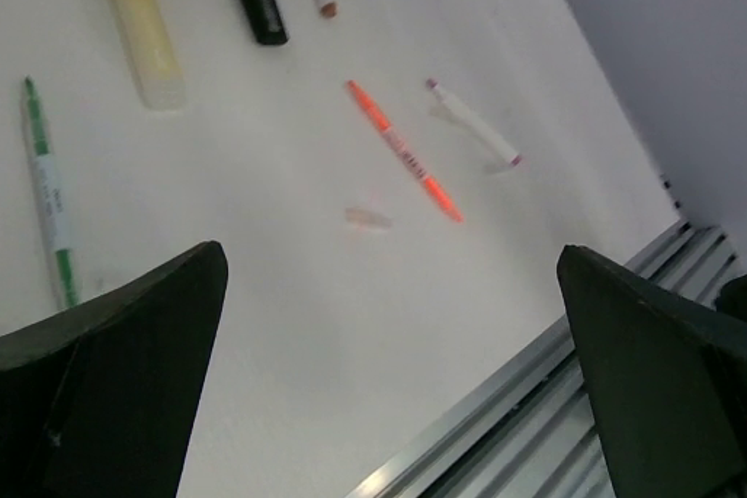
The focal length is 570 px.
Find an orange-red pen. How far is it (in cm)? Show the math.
Position in the image: (403, 148)
Edges: (349, 82), (458, 222)
Span in the image = sqrt((458 - 349)^2 + (222 - 82)^2) = 177 px
True span ≈ 13.6 cm
Distance = focal length * true span / span in the image = 570 * 13.6 / 177 = 43.8 cm
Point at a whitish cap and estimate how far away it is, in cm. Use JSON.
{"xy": [368, 219], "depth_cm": 39.1}
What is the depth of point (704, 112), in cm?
74.0
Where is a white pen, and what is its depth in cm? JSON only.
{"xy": [473, 124], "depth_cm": 50.1}
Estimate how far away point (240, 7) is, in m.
0.390
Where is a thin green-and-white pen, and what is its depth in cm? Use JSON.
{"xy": [48, 192], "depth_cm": 26.8}
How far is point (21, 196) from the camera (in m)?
0.265
